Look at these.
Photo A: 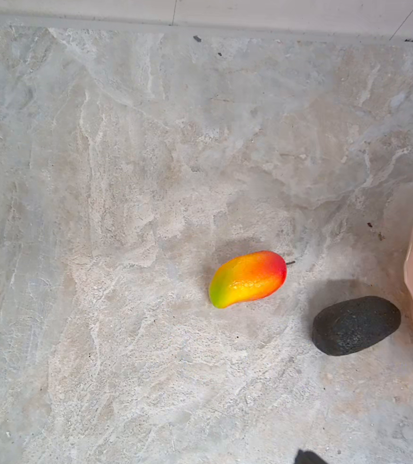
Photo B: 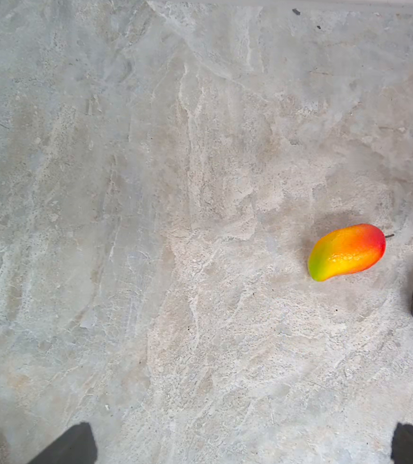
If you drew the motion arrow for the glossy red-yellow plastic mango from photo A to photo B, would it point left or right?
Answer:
right
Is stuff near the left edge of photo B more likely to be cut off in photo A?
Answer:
yes
